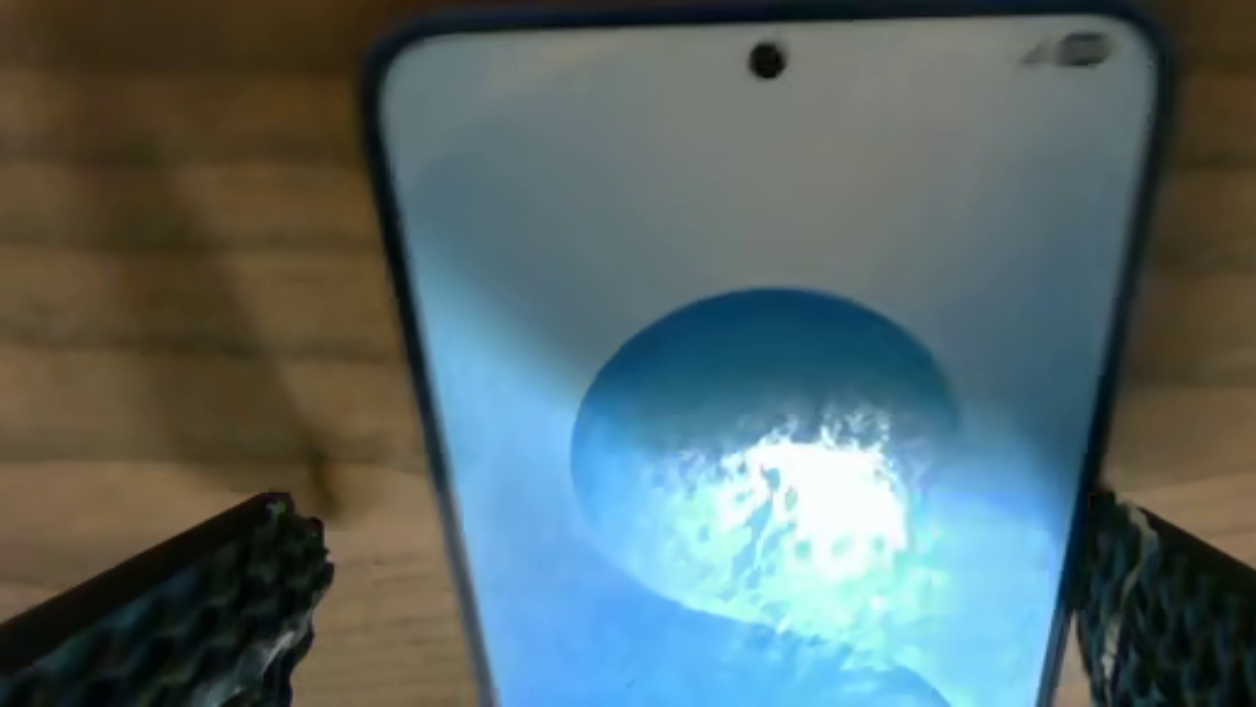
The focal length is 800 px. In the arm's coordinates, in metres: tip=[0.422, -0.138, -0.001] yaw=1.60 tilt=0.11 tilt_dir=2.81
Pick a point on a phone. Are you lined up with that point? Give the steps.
Phone: pixel (764, 218)
Going straight down, the gripper lands at: (696, 548)
Offset right in the image: about 0.007 m
Offset up in the image: about 0.041 m
Image right, in the arm's axes = (cos(yaw), sin(yaw)) = (cos(1.60), sin(1.60)) = (-0.029, 1.000)
Image up, in the arm's axes = (-sin(yaw), cos(yaw)) = (-1.000, -0.029)
Move = offset right * image right + offset up * image up = 0.007 * (-0.029, 1.000) + 0.041 * (-1.000, -0.029) = (-0.041, 0.006) m
New position = tip + move = (0.422, -0.138) + (-0.041, 0.006) = (0.381, -0.132) m
Length of the move = sqrt((-0.041)^2 + 0.006^2) = 0.041 m
Lined up (within 0.02 m)? 0.041 >= 0.02, so no
